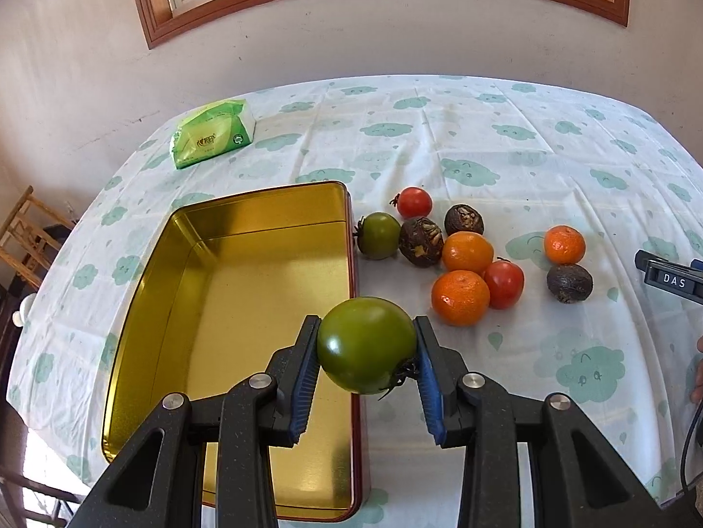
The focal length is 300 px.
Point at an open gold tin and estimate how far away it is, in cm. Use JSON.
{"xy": [176, 258], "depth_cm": 24.3}
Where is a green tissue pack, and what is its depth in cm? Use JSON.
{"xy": [212, 139], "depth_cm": 38.4}
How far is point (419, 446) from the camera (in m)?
0.150
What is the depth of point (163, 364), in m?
0.194
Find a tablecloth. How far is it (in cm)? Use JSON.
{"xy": [466, 137], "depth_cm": 36.4}
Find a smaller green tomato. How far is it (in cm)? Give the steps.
Position in the image: (379, 235)
Edge pixels: (374, 260), (379, 212)
Size in pixels = √((379 - 374)² + (260 - 212)²) = 48 px
Real size ≈ 3.8 cm
Depth = focal length · real size / size in pixels = 300 · 3.8 / 48 = 23.8 cm
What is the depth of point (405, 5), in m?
0.584
